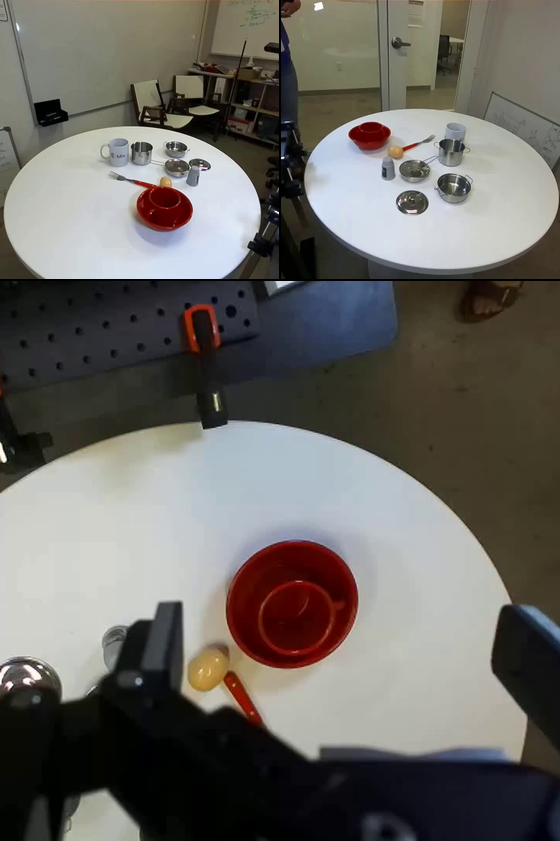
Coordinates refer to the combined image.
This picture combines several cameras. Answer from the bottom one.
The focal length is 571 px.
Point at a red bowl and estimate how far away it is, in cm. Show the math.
Pixel: (249, 592)
Endpoints: (226, 604), (358, 604)
Size in pixels = 358 − 226 = 132 px
True size ≈ 15.3 cm
Depth = focal length × true size / size in pixels = 571 × 15.3 / 132 = 66.2 cm
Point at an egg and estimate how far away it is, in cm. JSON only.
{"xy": [208, 669], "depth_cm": 69.3}
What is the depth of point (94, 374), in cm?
54.7
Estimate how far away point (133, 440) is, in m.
0.662
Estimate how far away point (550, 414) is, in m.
1.494
